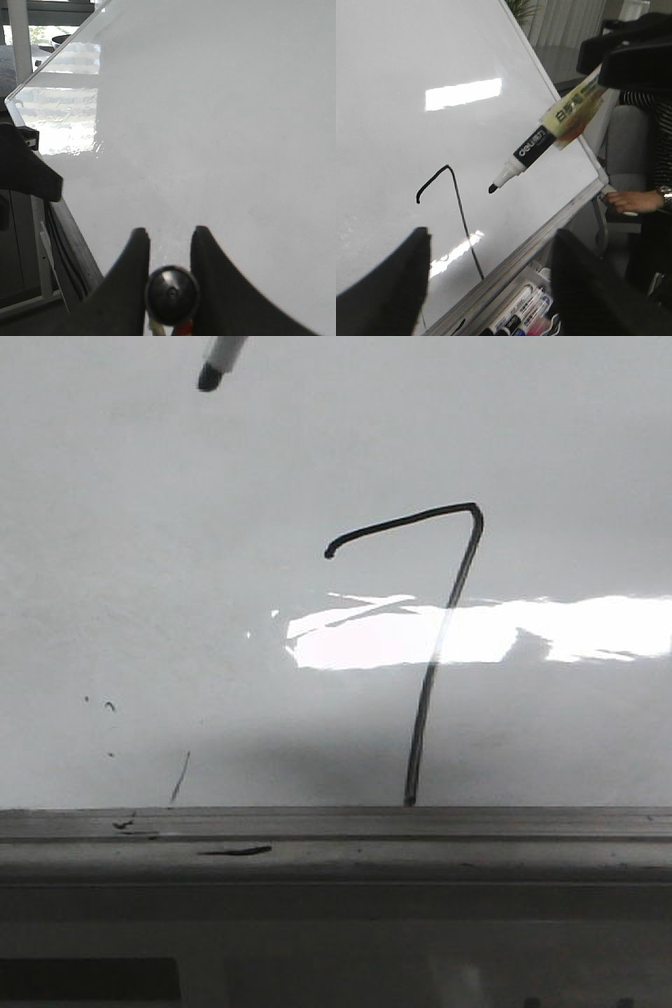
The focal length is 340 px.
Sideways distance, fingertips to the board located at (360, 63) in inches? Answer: left: 4.9
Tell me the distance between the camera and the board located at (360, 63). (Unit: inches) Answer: 13.1
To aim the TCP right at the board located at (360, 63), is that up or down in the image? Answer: up
